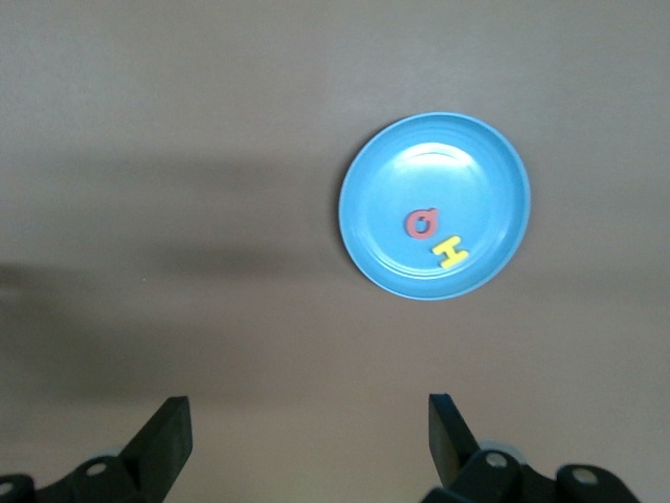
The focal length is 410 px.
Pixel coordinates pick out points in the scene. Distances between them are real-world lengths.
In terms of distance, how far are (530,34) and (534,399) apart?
0.427 metres

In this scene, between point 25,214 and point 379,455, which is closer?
point 25,214

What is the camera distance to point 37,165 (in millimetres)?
423

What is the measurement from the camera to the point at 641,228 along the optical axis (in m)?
0.453

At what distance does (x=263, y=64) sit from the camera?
0.399 metres

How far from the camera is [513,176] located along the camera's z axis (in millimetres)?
418

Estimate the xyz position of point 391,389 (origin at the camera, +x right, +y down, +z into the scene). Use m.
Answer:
(0.068, 0.172, 0.510)

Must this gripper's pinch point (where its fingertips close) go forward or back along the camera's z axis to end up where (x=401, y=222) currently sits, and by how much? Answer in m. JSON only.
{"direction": "forward", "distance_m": 0.276}

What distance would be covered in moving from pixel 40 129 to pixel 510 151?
479 millimetres

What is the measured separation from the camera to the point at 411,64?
402 millimetres

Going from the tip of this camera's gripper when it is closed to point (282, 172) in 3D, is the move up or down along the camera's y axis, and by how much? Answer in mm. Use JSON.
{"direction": "up", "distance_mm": 145}

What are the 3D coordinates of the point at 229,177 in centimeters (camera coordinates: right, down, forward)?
(-11.4, -8.0, 43.0)

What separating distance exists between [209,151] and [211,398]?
30.5 centimetres

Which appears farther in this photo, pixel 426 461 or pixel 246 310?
pixel 426 461

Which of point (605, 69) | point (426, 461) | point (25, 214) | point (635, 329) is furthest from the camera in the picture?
point (426, 461)

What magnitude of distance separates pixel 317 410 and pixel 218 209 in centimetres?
28.1

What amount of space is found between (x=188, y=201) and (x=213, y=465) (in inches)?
14.10

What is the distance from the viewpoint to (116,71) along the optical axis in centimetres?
39.9

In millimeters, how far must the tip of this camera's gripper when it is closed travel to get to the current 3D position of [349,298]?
310

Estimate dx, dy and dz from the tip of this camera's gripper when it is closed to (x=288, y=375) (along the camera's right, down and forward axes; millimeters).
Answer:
(-50, 92, 338)

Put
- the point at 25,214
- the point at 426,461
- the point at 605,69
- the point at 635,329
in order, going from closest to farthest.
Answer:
the point at 605,69 < the point at 25,214 < the point at 635,329 < the point at 426,461

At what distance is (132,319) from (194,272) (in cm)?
9.8

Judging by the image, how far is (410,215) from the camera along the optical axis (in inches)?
17.14

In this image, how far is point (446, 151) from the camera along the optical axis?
1.376 ft

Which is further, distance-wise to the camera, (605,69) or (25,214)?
(25,214)

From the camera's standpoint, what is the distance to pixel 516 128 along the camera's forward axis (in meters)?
0.421

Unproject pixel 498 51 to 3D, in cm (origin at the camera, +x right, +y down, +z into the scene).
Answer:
(16.1, -20.0, 39.9)
